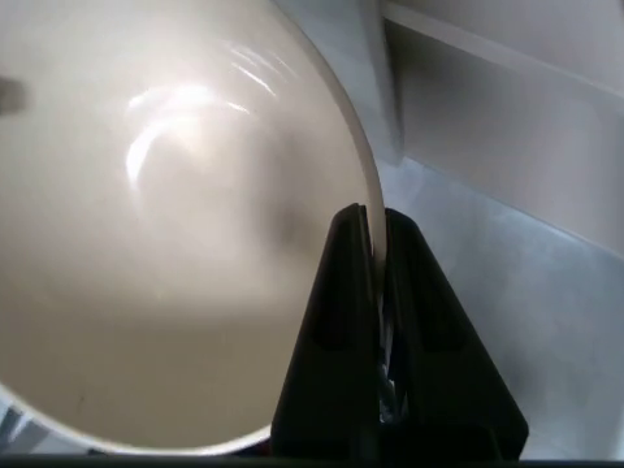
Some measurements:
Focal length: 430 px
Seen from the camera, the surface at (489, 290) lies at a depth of 57.0 centimetres.
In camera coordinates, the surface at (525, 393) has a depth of 55.2 centimetres.
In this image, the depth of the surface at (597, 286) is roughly 53.2 centimetres.
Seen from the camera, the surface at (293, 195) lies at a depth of 17.8 centimetres.
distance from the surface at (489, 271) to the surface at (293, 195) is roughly 47.3 centimetres
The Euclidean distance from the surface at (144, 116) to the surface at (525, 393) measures 57.8 centimetres.
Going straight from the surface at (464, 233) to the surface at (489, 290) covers 8.6 centimetres.
